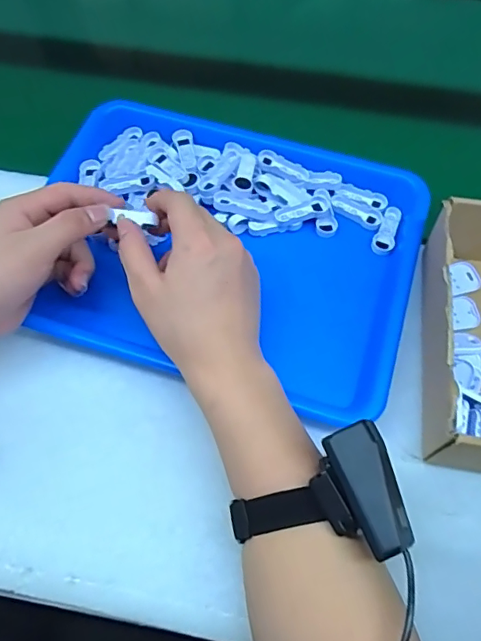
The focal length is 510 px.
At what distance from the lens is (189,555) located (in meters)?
0.35

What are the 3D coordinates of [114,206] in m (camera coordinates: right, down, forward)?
(-0.095, -0.086, 0.384)

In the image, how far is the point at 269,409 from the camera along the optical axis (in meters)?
0.31

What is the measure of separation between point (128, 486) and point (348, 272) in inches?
10.15

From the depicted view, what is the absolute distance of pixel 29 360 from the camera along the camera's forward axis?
41.4 cm

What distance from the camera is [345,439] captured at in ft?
0.95

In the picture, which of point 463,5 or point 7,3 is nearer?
point 463,5

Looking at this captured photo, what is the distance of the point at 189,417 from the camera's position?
39.3cm

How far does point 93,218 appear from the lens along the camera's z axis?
0.38 m

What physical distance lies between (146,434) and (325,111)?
1.427 feet

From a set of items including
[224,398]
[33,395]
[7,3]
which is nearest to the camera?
[224,398]

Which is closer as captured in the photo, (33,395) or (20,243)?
(20,243)

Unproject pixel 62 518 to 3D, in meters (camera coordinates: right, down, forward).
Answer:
(-0.124, 0.139, 0.361)

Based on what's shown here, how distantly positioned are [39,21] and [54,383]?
0.66 metres

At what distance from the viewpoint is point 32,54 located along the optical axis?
60.8 cm

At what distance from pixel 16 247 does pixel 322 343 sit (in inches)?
9.77

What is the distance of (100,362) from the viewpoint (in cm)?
41.4

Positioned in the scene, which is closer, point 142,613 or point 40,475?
point 142,613

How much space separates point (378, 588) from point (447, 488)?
0.12m

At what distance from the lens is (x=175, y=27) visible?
76.8 centimetres

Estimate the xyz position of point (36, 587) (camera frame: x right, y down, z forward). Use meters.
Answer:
(-0.134, 0.177, 0.342)

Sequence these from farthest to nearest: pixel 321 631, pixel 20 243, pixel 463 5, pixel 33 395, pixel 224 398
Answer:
pixel 463 5 → pixel 33 395 → pixel 20 243 → pixel 224 398 → pixel 321 631

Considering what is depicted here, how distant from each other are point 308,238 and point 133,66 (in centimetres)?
32.6
